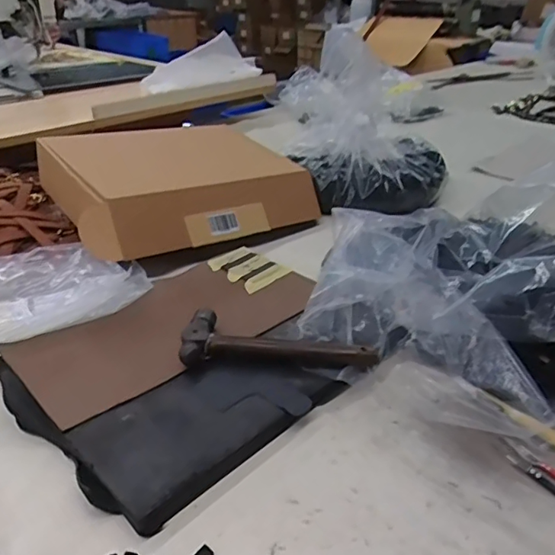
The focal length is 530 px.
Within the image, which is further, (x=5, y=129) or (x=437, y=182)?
(x=5, y=129)

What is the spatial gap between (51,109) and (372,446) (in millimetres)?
1270

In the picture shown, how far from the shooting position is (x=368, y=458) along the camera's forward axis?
1.486 feet

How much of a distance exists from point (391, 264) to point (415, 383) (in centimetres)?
14.4

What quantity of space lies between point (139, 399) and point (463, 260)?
362mm

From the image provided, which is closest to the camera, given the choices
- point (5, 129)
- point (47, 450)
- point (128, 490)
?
point (128, 490)

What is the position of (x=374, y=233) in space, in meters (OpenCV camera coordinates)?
(0.117, -0.053, 0.638)

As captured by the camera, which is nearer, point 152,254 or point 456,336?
point 456,336

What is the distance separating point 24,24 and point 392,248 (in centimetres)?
157.3

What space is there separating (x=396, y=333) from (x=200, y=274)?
0.901ft

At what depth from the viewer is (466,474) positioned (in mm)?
447

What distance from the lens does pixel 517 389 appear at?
51.0 centimetres

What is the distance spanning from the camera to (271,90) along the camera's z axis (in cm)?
169.0

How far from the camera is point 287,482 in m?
0.430

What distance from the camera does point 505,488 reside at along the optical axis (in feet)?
1.434

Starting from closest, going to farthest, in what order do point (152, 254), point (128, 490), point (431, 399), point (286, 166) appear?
point (128, 490) < point (431, 399) < point (152, 254) < point (286, 166)

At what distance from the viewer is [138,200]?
0.718 meters

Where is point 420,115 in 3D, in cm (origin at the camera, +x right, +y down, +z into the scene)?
(46.7, -52.9, 173.2)

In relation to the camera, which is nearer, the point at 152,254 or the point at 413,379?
the point at 413,379

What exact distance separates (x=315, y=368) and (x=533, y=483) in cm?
21.1

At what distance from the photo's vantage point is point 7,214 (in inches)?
31.45

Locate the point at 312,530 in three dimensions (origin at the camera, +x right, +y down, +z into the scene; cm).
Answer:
(2.6, 18.8, 39.4)

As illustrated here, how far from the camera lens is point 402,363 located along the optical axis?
0.568 meters
